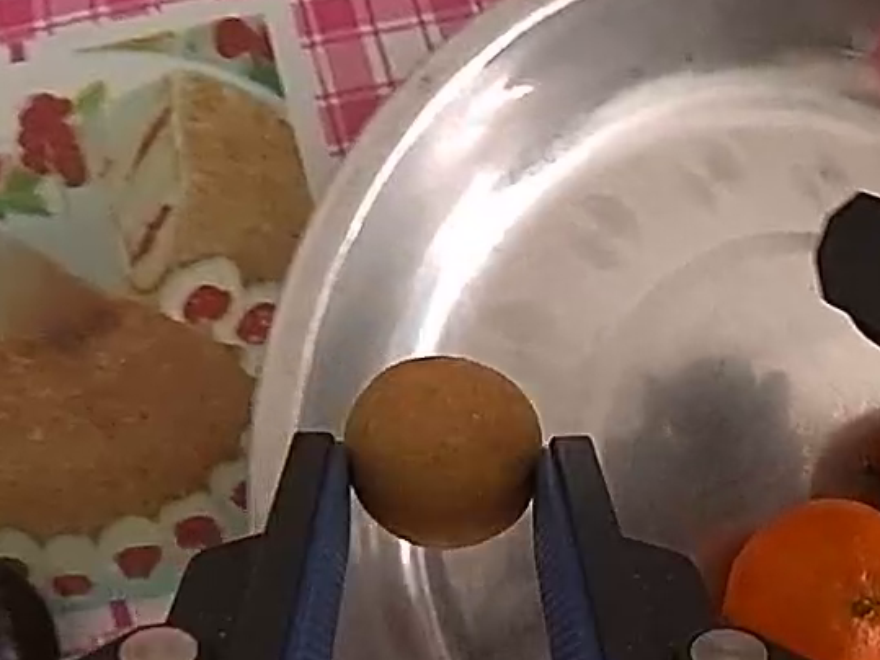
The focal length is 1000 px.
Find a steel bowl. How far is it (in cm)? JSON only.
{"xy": [596, 193], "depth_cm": 20.9}
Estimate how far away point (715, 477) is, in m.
0.191
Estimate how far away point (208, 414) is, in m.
0.183
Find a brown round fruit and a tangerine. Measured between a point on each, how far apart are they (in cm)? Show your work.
Brown round fruit: pixel (443, 437), depth ≈ 12.0 cm
Tangerine: pixel (833, 585), depth ≈ 15.1 cm
Gap in the image plane ≈ 7.6 cm
Depth gap = 15.1 - 12.0 = 3.1 cm
Straight-line distance = √(gap in the image plane² + depth gap²) = √(7.6² + 3.1²) = 8.2 cm
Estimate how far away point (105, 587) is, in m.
0.167
